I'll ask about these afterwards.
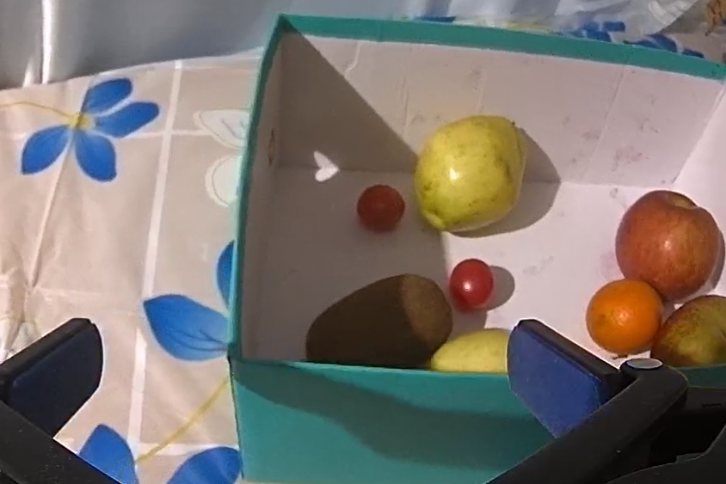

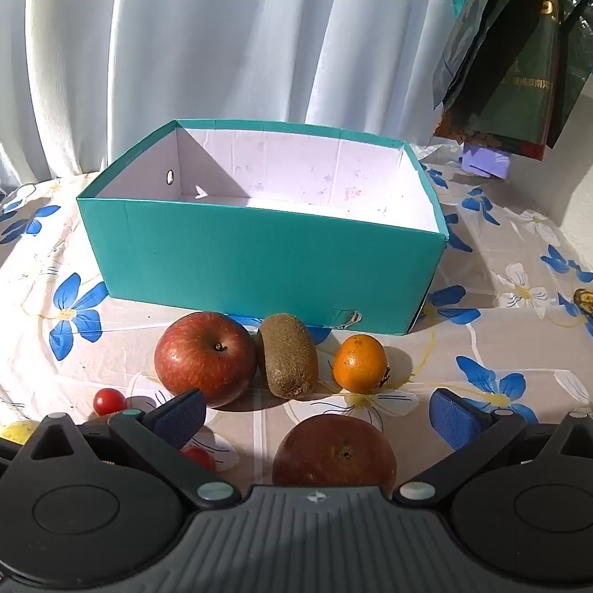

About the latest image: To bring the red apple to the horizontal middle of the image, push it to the right.
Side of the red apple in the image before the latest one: right.
